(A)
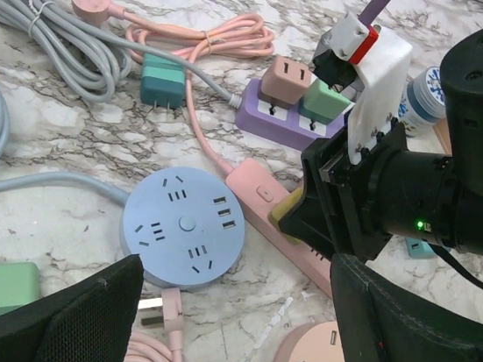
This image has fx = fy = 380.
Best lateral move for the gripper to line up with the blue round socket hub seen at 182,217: left.
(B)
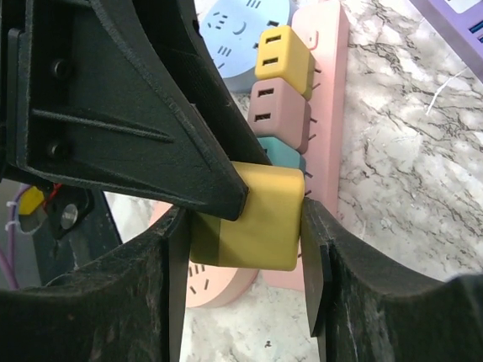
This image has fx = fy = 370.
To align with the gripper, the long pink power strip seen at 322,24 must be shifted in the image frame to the left.
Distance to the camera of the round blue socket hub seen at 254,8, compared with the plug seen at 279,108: farther.
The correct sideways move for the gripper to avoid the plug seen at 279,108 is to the left.
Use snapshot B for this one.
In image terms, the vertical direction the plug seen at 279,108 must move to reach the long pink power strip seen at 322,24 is up.
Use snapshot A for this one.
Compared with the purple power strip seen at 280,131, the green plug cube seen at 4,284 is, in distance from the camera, closer.
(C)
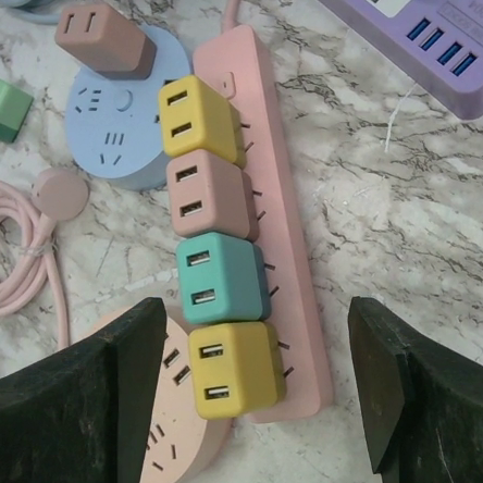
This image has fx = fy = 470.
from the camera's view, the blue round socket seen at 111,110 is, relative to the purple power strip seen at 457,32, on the left.
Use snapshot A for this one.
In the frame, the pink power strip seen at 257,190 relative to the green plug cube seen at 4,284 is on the right.
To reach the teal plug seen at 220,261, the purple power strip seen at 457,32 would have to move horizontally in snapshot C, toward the left.
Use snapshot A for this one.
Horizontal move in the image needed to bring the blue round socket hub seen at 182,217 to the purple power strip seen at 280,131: right.
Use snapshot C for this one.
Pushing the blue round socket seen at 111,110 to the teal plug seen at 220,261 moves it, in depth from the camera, closer
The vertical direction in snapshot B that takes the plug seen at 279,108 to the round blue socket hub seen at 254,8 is up.
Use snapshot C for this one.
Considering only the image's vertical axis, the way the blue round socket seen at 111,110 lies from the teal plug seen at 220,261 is up.
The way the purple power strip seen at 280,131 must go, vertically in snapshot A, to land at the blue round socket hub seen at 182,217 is down.
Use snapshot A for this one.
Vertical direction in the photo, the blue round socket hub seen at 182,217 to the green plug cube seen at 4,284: down.
